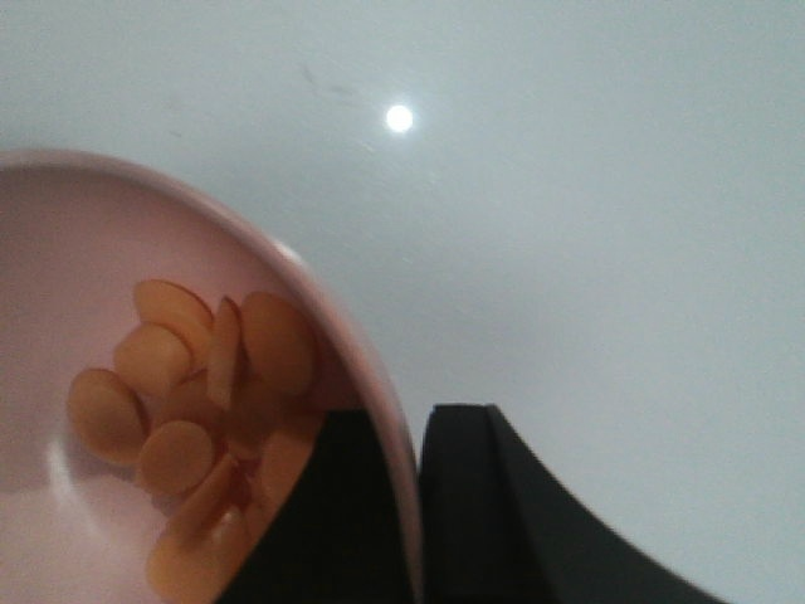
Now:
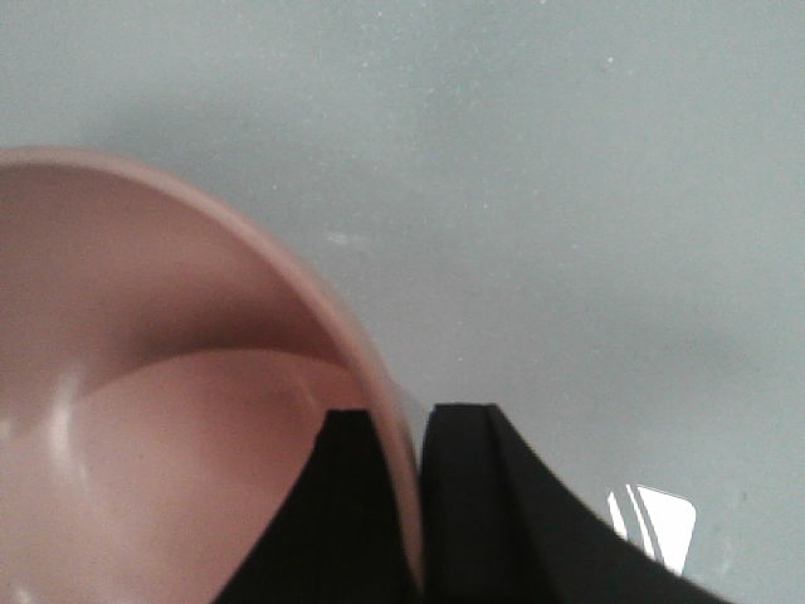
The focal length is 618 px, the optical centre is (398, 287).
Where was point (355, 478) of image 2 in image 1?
on the gripper
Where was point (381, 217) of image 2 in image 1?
[584, 448]
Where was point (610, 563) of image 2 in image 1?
on the gripper
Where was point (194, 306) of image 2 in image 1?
hidden
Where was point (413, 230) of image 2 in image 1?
[606, 459]
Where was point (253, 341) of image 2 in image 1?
hidden
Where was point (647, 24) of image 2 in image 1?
[751, 344]
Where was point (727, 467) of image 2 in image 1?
out of view
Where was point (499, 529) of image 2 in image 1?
on the gripper
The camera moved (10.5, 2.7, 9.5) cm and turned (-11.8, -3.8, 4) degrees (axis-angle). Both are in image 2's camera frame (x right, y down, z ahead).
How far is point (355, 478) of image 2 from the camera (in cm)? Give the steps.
Match in image 1: it moves with the camera, so can't triangulate
Depth by eye ≈ 9.0 cm
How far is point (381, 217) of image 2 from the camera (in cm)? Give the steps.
Match in image 1: (584, 448)
Lens distortion: small
Corrected for the turn = (584, 448) rotated by (11.8, 3.8, -4) degrees = (630, 305)
Parallax in x = 630 − 381 = 249 px
Pixels from centre = 630 − 398 = 232 px
Depth = (focal length × move right − pixels from centre × move ahead) / parallax = (618 × 10.5 − 232 × 9.5) / 249 = (6489 − 2204) / 249 = 4285 / 249 = 17.2 cm
